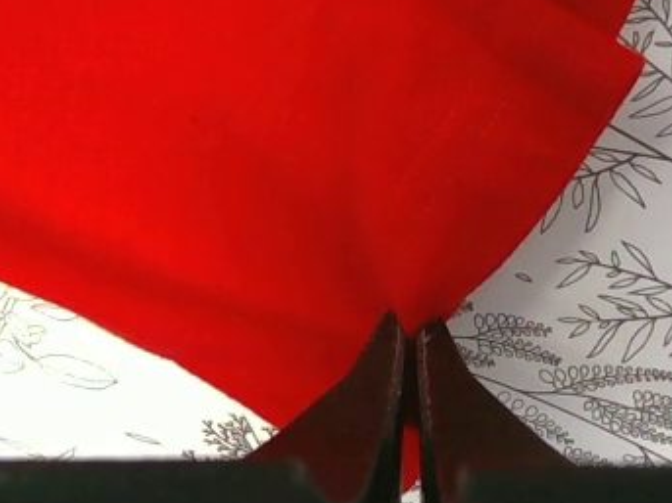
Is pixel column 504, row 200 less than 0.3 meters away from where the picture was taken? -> yep
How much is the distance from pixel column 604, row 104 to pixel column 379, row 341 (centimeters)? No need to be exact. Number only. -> 5
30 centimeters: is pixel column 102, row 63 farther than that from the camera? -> nope
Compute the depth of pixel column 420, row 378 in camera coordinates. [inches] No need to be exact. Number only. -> 4
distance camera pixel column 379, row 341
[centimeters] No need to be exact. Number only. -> 12
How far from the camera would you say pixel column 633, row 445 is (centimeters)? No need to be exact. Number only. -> 15
